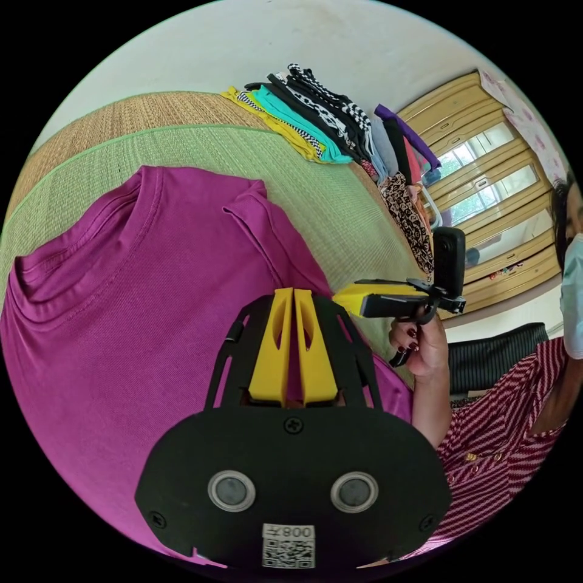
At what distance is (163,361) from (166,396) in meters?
0.032

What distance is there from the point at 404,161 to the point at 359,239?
831 mm

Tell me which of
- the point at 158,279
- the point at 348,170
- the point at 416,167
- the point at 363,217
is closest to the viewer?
the point at 158,279

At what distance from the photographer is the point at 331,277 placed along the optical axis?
274 millimetres

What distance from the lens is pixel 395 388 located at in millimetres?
275

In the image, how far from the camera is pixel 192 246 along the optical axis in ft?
0.515

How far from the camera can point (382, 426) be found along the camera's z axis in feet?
0.144

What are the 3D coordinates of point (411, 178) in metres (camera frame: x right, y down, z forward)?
(0.685, -0.695, 0.718)

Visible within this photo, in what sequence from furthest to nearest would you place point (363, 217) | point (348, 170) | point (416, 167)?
point (416, 167) → point (348, 170) → point (363, 217)

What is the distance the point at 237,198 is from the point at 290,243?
95mm

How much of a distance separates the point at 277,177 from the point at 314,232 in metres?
0.133

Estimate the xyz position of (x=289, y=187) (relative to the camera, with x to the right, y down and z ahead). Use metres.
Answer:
(-0.011, -0.208, 0.289)

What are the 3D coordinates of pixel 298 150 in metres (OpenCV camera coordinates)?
(0.009, -0.388, 0.356)

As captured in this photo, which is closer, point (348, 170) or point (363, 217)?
point (363, 217)

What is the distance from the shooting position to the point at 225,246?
0.588ft

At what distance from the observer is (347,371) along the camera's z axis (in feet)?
0.227

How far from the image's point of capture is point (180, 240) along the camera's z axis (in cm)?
15.0

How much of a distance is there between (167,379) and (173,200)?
19.0 centimetres

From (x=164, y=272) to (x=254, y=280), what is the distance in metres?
0.096

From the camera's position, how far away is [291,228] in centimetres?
23.1

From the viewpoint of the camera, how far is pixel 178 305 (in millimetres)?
137

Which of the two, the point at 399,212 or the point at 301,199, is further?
the point at 399,212

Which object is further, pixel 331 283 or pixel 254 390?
pixel 331 283
